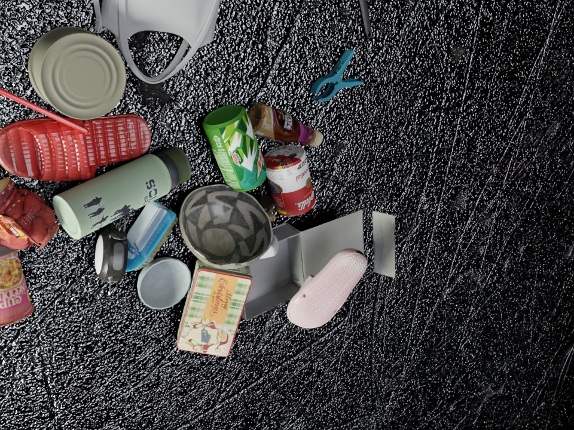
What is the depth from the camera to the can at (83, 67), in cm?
81.8
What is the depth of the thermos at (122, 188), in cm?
90.7
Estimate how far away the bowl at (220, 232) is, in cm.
103.2
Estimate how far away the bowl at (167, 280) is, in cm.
105.2
